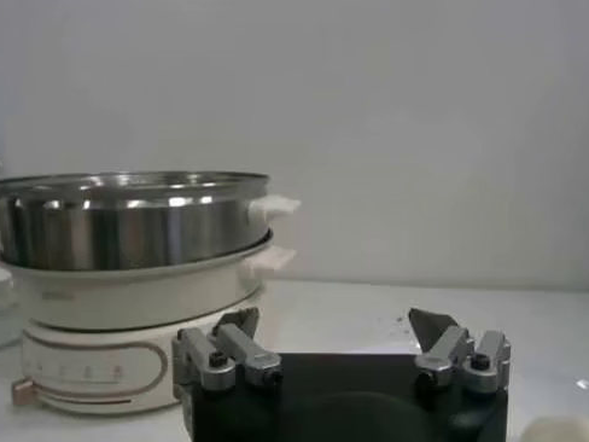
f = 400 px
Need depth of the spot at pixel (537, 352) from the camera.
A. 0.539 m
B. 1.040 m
A
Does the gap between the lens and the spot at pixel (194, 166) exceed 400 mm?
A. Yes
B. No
A
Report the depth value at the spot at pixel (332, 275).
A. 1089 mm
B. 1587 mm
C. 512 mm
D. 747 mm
D
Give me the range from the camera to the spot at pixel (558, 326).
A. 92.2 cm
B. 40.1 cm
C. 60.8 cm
C
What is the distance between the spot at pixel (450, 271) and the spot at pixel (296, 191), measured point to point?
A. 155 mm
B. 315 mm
B
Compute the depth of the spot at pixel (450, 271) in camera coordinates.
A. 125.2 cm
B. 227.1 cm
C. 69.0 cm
C
